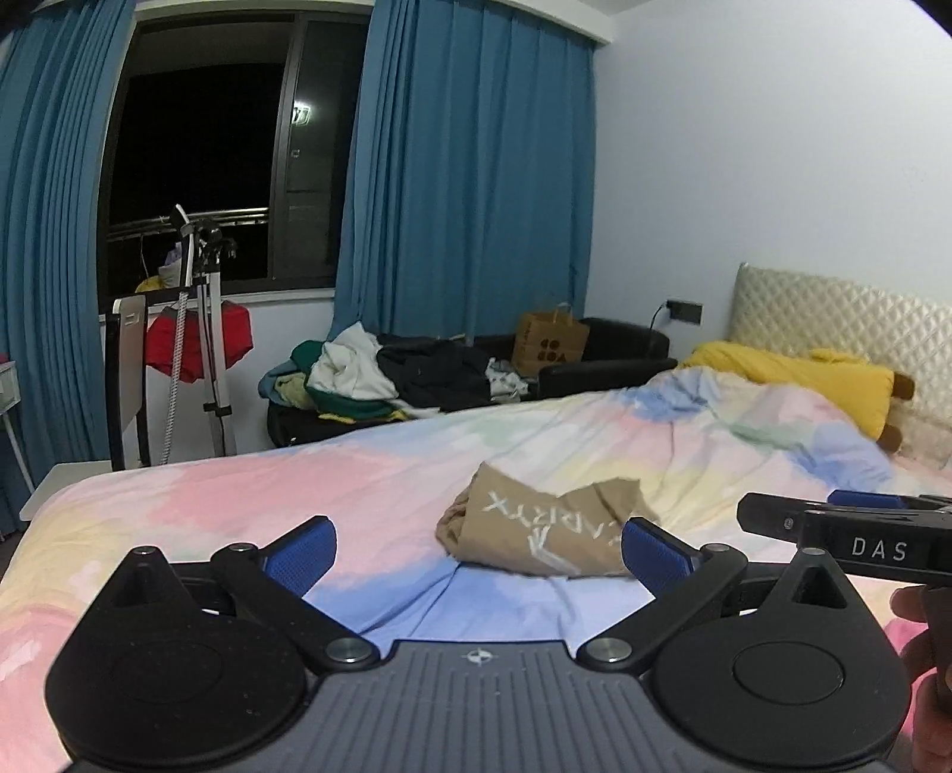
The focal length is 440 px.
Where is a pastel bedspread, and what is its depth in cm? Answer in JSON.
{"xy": [298, 482], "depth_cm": 66.2}
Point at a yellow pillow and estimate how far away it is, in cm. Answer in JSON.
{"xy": [798, 372], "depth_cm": 111.0}
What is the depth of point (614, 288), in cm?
200.9
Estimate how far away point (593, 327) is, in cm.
199.2
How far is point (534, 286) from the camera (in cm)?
205.6
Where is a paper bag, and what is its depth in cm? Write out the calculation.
Position in the image: (551, 345)
Endpoints: (512, 352), (584, 324)
Apparent span = √((584 - 512)² + (352 - 324)²) = 77 px
True span ≈ 35.0 cm
Distance from the camera = focal length × true span / apparent span = 440 × 35.0 / 77 = 200.0 cm
